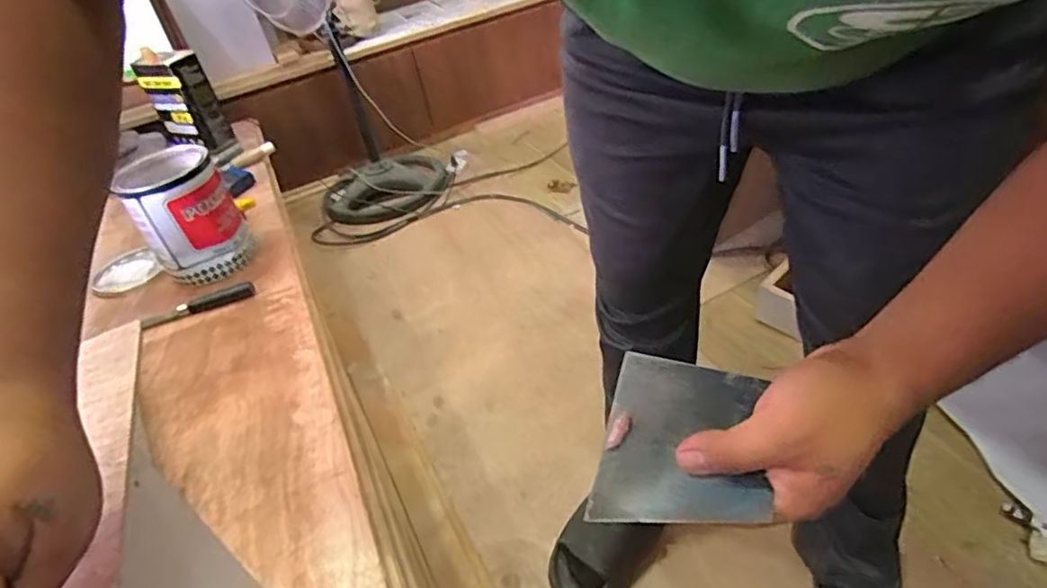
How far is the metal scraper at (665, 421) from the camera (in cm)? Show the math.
Endpoints: (587, 496), (774, 496)
Actual size ≈ 10.9 cm
Apparent size = 774 − 587 = 187 px
Focal length ≈ 600 px
Depth = focal length × actual size ÷ apparent size = 600 × 10.9 ÷ 187 = 35.0 cm
